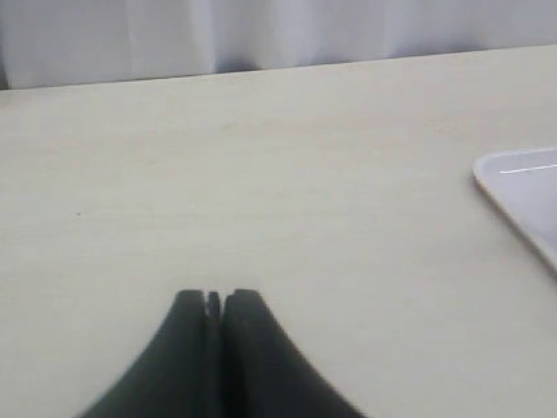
Find the distance between pixel [320, 157] and the camera. (in inches) No need to be exact. 21
i need the depth for pixel [461, 184]
(in inches) No need to be exact. 19
Find the distance between pixel [542, 28] and the camera. (in inches) No need to be exact. 28
For this image, determine the depth of pixel [275, 260]. (in inches) No need to be exact. 17
What distance is pixel [277, 121] from the camera at, in inches? No need to be exact. 23
I'd like the distance from the camera to pixel [517, 7]. (in inches) No need to be exact. 27
